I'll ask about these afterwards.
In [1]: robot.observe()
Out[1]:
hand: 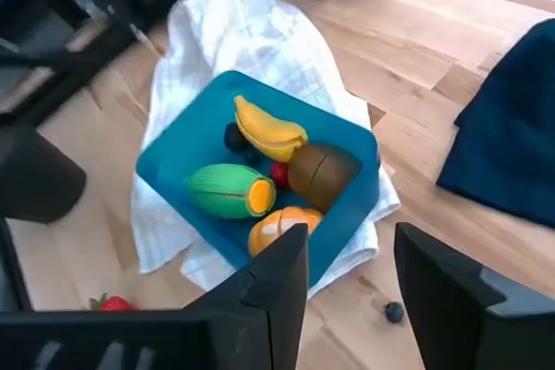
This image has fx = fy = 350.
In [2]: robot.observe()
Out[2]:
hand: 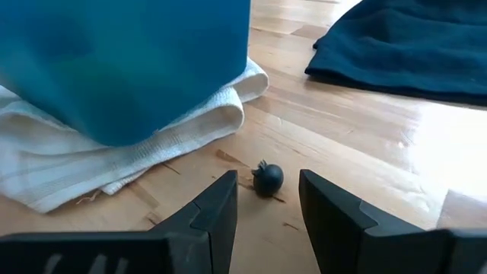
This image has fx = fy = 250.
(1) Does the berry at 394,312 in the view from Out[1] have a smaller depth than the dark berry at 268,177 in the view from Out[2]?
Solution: No.
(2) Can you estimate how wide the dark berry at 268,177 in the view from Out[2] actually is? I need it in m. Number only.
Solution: 0.014
